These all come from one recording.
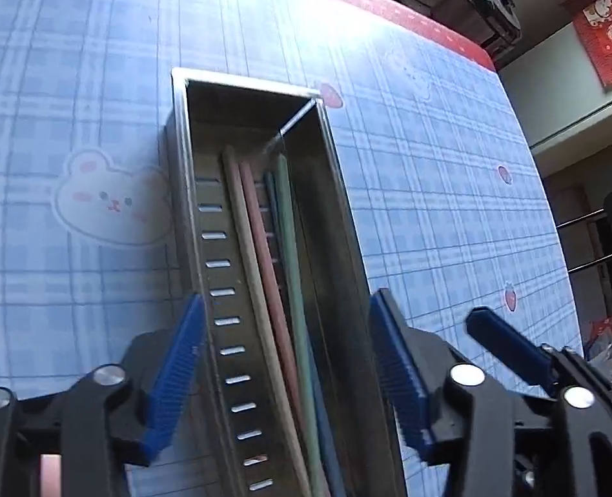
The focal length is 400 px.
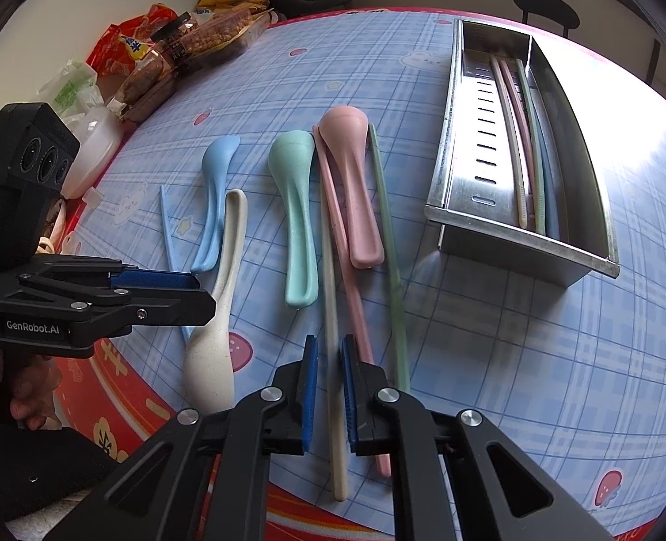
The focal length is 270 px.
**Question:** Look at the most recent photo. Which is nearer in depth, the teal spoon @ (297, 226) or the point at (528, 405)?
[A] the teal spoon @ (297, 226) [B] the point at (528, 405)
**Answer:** B

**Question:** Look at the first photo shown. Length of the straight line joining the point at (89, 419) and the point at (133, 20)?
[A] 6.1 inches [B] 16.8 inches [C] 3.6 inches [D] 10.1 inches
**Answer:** D

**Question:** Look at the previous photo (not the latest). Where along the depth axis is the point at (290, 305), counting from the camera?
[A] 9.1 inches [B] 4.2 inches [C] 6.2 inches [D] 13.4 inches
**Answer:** A

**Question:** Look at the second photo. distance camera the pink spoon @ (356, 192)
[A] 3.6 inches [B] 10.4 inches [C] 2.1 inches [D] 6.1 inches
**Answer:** D

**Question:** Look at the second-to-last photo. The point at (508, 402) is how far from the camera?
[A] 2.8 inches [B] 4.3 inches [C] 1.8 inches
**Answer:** A

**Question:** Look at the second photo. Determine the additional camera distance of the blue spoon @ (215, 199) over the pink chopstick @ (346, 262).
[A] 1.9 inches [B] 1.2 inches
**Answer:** A

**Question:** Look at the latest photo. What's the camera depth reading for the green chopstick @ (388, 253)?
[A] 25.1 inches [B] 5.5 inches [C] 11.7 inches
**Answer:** B

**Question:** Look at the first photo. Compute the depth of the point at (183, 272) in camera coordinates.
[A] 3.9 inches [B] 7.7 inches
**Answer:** B

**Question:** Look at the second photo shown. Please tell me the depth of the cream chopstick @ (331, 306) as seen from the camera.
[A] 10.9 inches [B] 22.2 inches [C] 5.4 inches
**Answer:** C

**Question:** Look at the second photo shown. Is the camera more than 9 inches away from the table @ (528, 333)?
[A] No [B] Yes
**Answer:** A

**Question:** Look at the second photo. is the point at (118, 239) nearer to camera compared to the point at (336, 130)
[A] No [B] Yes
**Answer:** A

